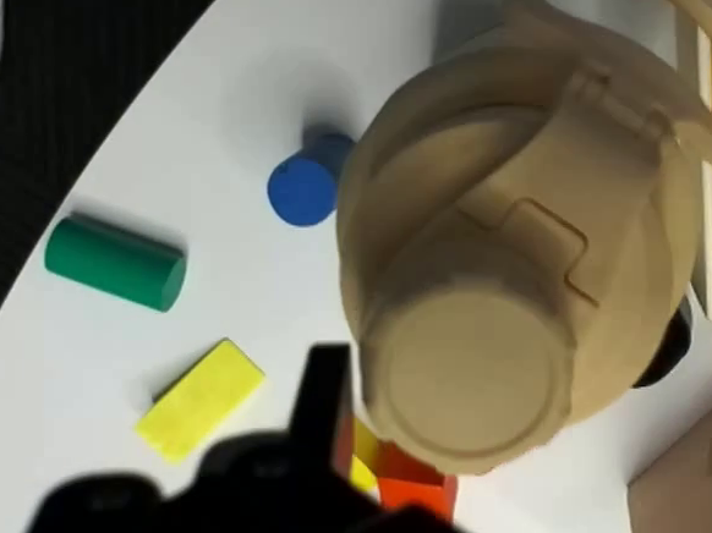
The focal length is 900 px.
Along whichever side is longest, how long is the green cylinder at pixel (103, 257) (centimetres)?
6.5 cm.

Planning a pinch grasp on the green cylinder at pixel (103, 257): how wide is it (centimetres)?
2.9 cm.

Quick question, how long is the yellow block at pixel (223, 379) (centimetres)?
6.6 cm.

